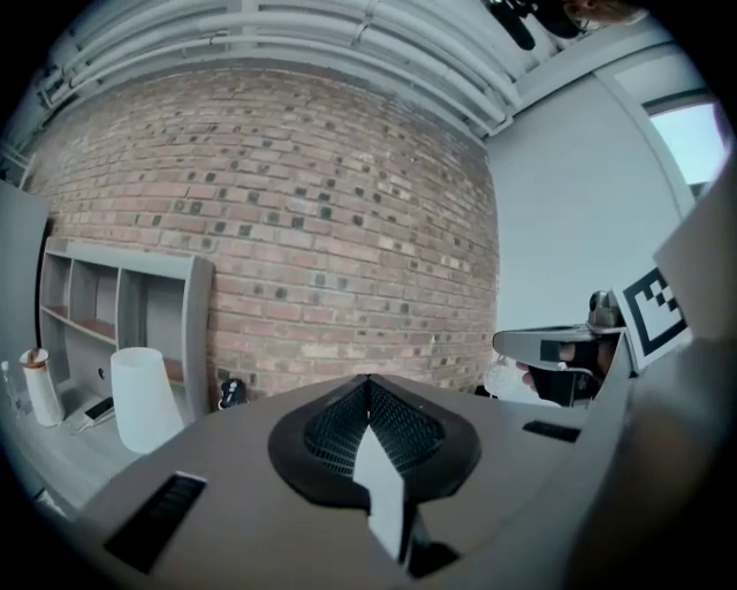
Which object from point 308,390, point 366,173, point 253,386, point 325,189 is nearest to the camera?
point 308,390

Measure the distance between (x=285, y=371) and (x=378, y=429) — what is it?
1.699 ft

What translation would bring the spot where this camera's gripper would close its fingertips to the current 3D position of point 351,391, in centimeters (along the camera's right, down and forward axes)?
(-1.5, 0.0, -2.4)

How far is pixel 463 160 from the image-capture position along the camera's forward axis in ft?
2.752

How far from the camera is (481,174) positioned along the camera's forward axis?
2.971 feet

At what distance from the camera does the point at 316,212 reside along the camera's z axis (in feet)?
1.774

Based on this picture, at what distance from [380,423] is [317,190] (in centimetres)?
64.8

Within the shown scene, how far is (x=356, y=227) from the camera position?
0.591 metres

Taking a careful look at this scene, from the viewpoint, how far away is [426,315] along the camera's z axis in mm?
699

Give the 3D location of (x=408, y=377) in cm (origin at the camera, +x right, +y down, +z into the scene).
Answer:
(17.7, 35.0, 66.3)

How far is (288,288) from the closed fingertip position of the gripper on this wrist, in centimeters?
47.5

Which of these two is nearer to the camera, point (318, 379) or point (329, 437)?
point (329, 437)

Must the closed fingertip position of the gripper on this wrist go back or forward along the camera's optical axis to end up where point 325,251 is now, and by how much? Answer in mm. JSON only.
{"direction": "forward", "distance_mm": 443}

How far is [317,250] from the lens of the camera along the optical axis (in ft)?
1.785

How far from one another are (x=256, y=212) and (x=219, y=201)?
0.456 ft

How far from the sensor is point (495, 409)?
0.182 ft

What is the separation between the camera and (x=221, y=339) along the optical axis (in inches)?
17.09

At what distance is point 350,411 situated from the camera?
83 mm

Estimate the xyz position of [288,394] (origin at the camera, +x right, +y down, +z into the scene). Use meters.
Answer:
(-0.040, 0.053, 0.079)

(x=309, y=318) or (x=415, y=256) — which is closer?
(x=309, y=318)

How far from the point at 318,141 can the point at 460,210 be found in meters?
0.740

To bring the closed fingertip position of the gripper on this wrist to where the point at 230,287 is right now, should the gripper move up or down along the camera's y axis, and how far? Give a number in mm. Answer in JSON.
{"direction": "up", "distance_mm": 68}

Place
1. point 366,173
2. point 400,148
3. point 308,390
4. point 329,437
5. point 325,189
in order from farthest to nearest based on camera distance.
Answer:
point 400,148 > point 366,173 > point 325,189 > point 308,390 > point 329,437

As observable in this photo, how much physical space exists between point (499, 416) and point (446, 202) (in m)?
0.932

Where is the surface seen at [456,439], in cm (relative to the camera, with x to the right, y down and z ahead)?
(3.0, 4.8, 4.2)

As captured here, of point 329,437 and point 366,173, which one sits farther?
point 366,173

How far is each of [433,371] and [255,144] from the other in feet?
3.836
